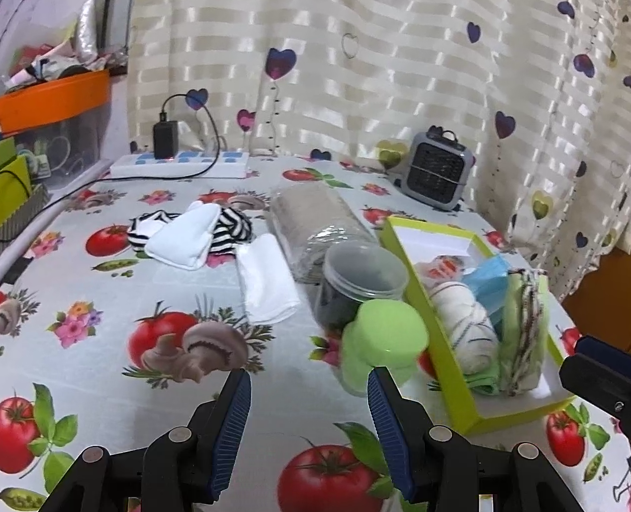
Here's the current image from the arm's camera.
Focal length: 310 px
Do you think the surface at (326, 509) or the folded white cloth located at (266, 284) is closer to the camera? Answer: surface at (326, 509)
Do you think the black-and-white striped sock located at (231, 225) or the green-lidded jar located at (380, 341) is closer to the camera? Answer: green-lidded jar
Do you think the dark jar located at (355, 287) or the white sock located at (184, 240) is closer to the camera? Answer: dark jar
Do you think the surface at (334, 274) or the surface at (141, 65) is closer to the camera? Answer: surface at (334, 274)
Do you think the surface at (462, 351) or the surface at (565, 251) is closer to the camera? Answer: surface at (462, 351)
